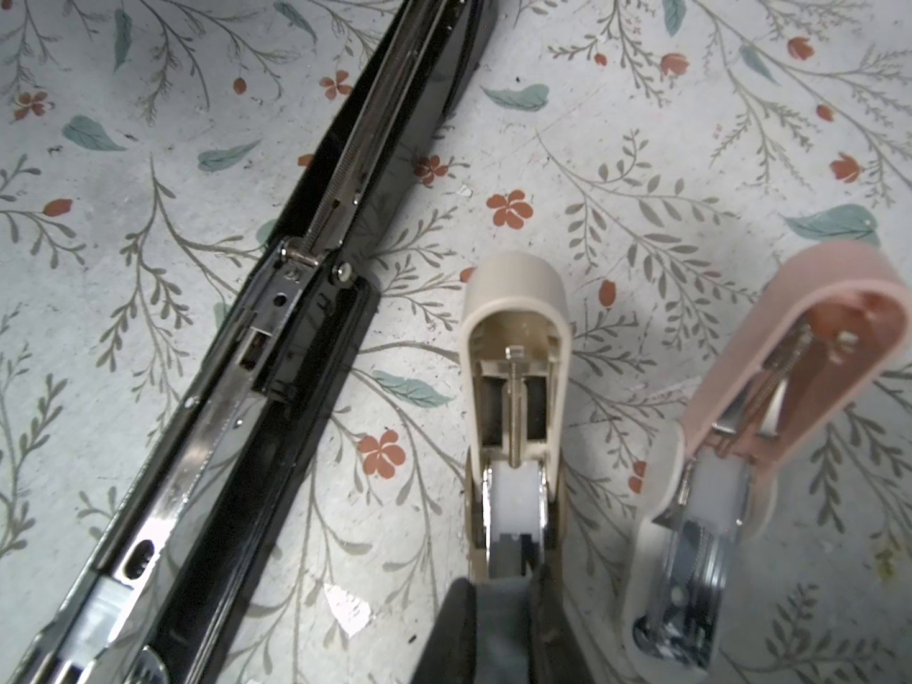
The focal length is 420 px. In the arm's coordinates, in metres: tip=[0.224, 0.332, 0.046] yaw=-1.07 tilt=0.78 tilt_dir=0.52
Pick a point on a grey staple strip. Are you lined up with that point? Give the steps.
Grey staple strip: at (501, 645)
Spot straight below the gripper: (497, 601)
Error right in the image ≈ 0.001 m
Error up in the image ≈ -0.005 m
Image right, in the arm's axes = (cos(yaw), sin(yaw)) = (cos(-1.07), sin(-1.07)) = (0.480, -0.877)
Image up, in the arm's axes = (-sin(yaw), cos(yaw)) = (0.877, 0.480)
Move = error right × image right + error up × image up = 0.001 × (0.480, -0.877) + (-0.005) × (0.877, 0.480) = (-0.004, -0.003) m
Goal = tip + move = (0.224, 0.332) + (-0.004, -0.003) = (0.220, 0.329) m
Distance to move = √((-0.004)² + (-0.003)²) = 0.005 m
Lined up (within 0.02 m)? 0.005 < 0.02, so yes
